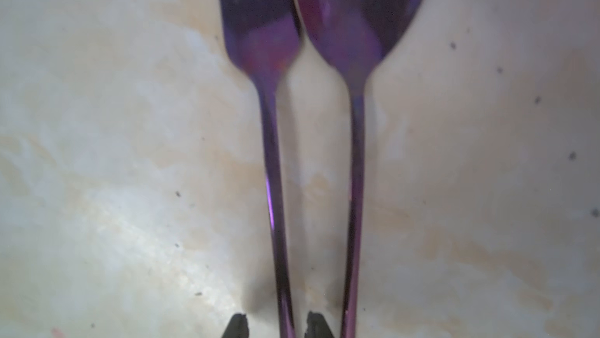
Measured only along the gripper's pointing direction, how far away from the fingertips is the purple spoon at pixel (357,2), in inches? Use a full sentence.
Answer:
The axial distance from the jaws to the purple spoon at pixel (357,2) is 1.1 in.
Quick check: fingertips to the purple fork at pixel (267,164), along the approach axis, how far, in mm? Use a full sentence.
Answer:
Ignoring sideways offset, the purple fork at pixel (267,164) is ahead of the fingertips along the tool axis by 18 mm.
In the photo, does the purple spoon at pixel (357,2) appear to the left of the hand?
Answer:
No.
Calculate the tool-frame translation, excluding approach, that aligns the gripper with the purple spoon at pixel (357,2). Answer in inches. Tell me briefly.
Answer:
You'd move 0.7 in right and 3.6 in up.
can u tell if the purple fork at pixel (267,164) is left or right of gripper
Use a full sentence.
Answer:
Relative to my fingers, the purple fork at pixel (267,164) is on my left.
